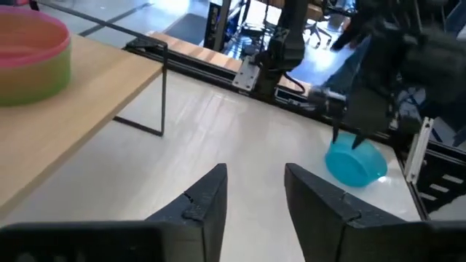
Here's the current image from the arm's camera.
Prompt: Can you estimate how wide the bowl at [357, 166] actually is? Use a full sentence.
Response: The true width of the bowl at [357, 166] is 10.4 cm.

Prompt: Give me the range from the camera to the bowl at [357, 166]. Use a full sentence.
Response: The bowl at [357, 166] has a depth from the camera of 45.5 cm.

